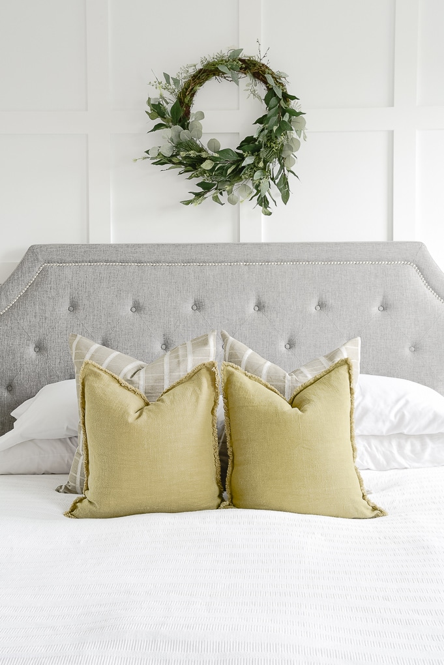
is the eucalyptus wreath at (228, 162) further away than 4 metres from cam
No.
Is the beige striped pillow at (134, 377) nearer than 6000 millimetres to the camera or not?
Yes.
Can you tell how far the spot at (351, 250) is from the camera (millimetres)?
It's 2866 millimetres away.
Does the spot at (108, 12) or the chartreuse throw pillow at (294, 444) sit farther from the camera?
The spot at (108, 12) is farther.
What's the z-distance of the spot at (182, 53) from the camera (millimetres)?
The camera is 2973 millimetres from the spot at (182, 53).
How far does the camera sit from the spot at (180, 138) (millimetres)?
Around 2861 millimetres.
